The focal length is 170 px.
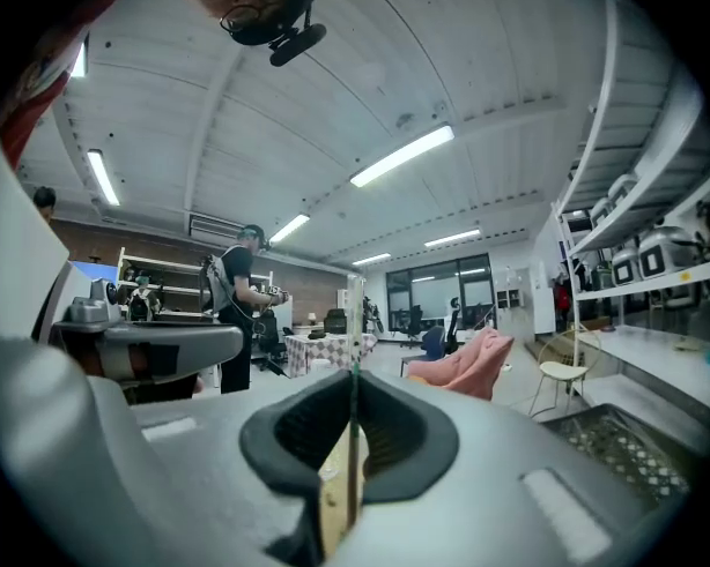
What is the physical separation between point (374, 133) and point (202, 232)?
3.206m

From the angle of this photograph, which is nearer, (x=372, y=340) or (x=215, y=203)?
(x=372, y=340)

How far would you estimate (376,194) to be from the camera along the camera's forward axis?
2.564 metres

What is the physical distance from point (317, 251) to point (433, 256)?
335.0 cm

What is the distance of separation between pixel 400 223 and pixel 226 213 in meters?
3.407

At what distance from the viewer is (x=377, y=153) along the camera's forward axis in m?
1.770

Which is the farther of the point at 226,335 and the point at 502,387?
the point at 502,387

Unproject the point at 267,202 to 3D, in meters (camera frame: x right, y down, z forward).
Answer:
(-1.436, -1.333, 2.537)

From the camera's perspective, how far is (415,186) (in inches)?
92.38

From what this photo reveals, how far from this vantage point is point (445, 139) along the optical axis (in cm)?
118.5

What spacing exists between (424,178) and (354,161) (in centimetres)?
104.6

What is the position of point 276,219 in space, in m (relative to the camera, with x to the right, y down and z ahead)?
(-1.505, -1.227, 3.079)

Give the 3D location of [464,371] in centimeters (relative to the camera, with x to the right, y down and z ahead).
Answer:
(76.7, 61.9, 102.3)

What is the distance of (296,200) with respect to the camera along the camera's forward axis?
2.582 meters

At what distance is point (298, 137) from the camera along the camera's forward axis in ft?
4.914

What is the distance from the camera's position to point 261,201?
2488mm

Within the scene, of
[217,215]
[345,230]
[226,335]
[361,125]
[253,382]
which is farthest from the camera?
[345,230]

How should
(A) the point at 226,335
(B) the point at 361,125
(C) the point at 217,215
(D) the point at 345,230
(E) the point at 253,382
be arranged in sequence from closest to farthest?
(A) the point at 226,335, (B) the point at 361,125, (E) the point at 253,382, (C) the point at 217,215, (D) the point at 345,230

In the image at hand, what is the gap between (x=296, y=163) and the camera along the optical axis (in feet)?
6.062

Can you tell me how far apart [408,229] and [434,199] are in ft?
3.550

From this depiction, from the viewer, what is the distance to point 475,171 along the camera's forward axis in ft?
6.209

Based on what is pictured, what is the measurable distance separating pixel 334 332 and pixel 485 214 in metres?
3.314

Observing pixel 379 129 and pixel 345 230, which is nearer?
pixel 379 129
